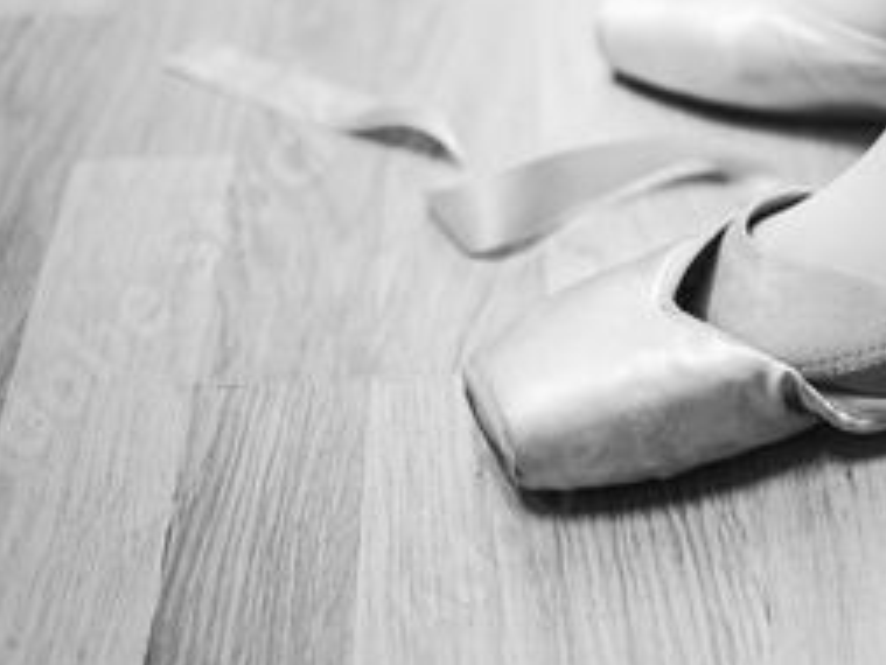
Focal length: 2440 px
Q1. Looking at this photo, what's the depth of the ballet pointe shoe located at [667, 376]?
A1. 701 millimeters

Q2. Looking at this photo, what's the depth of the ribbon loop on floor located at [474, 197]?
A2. 810 millimeters

